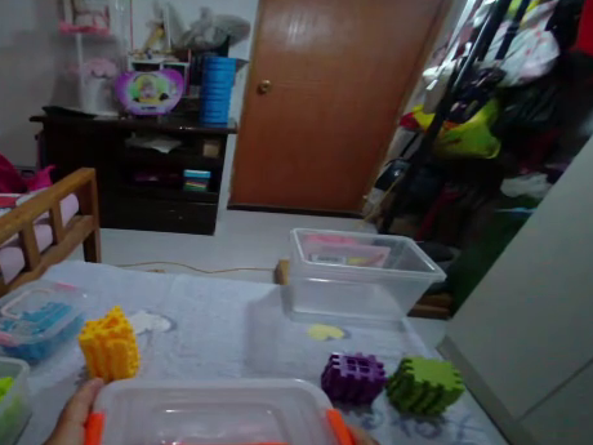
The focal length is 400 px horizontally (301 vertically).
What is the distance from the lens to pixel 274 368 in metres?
0.48

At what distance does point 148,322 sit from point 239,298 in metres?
0.17

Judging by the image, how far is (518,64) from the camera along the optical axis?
1699 mm

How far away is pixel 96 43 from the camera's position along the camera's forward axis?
72.15 inches

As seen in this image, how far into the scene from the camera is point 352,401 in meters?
0.45

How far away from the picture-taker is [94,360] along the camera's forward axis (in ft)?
1.21

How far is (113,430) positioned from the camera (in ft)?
0.81

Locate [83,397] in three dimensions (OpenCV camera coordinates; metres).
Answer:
(-0.161, 0.179, 0.260)

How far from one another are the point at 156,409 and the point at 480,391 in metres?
1.22

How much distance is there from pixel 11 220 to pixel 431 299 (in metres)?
1.63

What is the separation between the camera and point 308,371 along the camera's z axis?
0.49 m

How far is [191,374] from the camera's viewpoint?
0.44m

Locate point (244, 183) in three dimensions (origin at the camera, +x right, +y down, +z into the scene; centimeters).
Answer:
(-36.6, -34.8, 279.3)

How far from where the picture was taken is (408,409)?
45.6 centimetres

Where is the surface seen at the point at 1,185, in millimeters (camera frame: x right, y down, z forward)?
(-941, -174, 1136)
